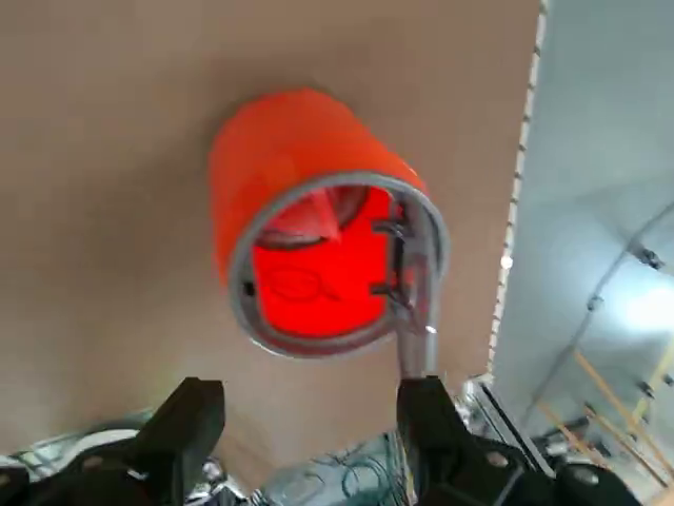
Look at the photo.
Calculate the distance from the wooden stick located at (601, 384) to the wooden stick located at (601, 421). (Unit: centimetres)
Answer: 52.8
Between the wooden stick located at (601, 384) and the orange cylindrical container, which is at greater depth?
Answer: wooden stick
